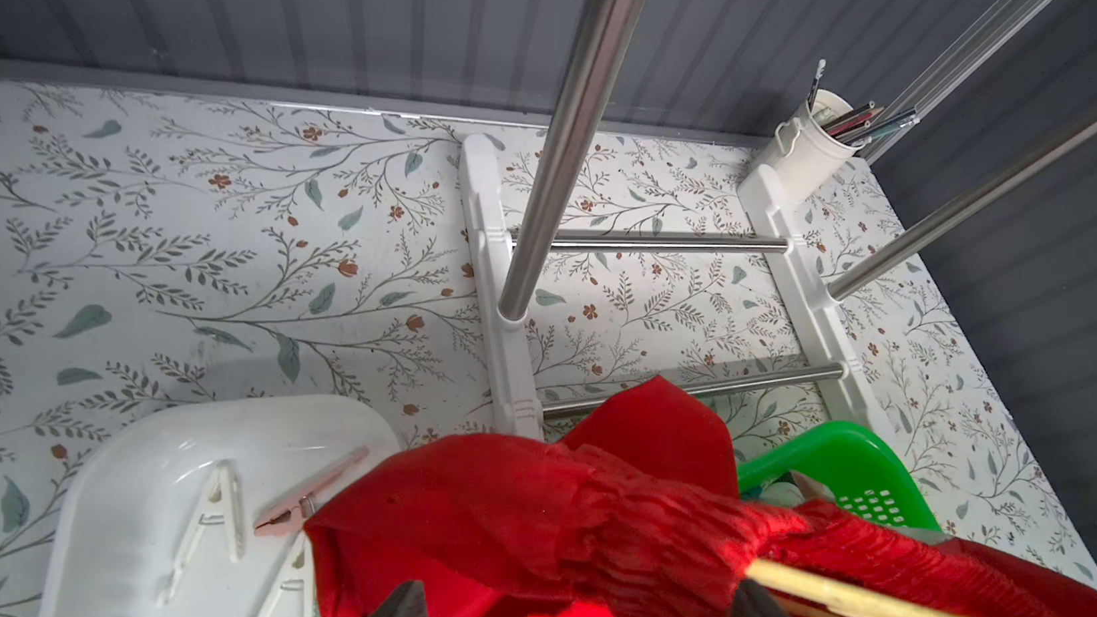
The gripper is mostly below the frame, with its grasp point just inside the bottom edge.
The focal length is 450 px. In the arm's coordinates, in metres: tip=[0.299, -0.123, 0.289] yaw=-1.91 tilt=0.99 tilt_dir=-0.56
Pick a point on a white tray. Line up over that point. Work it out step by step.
White tray: at (73, 537)
Where the gripper would land: (456, 604)
Error right in the picture ≈ -0.198 m
Error up in the picture ≈ 0.028 m
Picture right, in the arm's axes = (cos(yaw), sin(yaw)) = (cos(-1.91), sin(-1.91)) = (-0.333, -0.943)
Picture up, in the arm's axes = (-sin(yaw), cos(yaw)) = (0.943, -0.333)
Move = error right × picture right + error up × picture up = -0.198 × (-0.333, -0.943) + 0.028 × (0.943, -0.333) = (0.092, 0.177) m
New position = tip + move = (0.299, -0.123) + (0.092, 0.177) = (0.391, 0.054) m
Distance to move = √(0.092² + 0.177²) = 0.199 m
Lined up to begin with (within 0.02 m)? 0.199 ≥ 0.02, so no
